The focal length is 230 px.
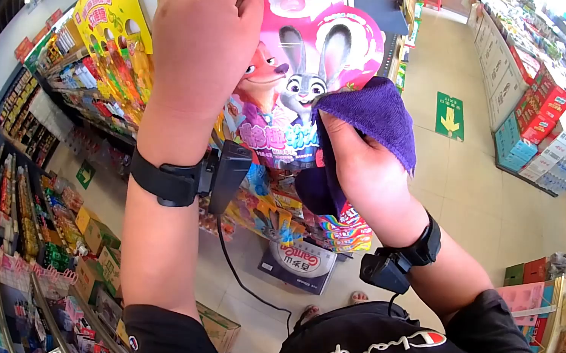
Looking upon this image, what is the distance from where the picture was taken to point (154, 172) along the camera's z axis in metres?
0.15

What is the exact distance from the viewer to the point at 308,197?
1.001 feet

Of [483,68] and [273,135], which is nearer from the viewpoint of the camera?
[273,135]

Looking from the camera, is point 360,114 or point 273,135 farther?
point 273,135

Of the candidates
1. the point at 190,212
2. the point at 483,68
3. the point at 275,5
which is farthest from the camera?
the point at 483,68

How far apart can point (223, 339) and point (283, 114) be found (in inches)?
54.00

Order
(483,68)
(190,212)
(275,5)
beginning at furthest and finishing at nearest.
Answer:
1. (483,68)
2. (190,212)
3. (275,5)

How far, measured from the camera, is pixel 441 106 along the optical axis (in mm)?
1699

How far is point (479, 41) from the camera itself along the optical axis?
191.8cm

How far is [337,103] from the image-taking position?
181mm

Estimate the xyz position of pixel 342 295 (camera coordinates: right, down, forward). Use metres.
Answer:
(0.340, 0.707, 1.210)

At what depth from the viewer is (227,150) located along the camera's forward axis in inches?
7.70

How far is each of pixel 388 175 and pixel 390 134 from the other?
3.3 cm

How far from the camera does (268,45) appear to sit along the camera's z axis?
17.0 cm

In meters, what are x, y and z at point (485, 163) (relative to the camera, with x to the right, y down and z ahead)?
(1.657, -0.115, 1.367)

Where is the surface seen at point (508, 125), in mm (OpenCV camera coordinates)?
(1870, -450, 1206)

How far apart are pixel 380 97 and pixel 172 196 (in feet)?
0.60

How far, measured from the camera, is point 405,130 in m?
0.16

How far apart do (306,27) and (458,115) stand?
86.23 inches

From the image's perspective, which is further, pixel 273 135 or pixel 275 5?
pixel 273 135

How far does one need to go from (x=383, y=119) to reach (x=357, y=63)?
0.05m

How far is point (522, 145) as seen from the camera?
40.78 inches

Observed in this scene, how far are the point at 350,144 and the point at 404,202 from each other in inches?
2.84
